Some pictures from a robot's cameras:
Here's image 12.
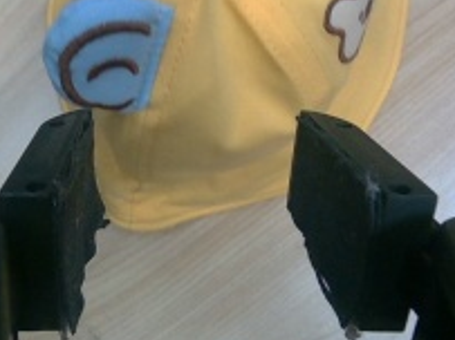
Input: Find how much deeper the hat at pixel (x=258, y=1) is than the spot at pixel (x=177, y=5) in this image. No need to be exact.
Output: about 1 inch
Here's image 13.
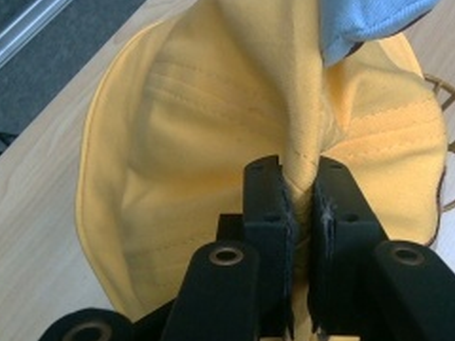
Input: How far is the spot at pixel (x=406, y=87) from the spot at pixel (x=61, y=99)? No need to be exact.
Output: about 16 inches
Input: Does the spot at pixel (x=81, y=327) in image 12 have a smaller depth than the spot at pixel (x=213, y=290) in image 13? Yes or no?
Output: no
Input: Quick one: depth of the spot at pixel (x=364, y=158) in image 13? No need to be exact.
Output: about 5 inches
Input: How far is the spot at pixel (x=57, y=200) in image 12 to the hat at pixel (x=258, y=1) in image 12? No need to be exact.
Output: about 5 inches
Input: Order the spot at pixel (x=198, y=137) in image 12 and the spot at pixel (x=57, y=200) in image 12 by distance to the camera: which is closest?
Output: the spot at pixel (x=57, y=200) in image 12
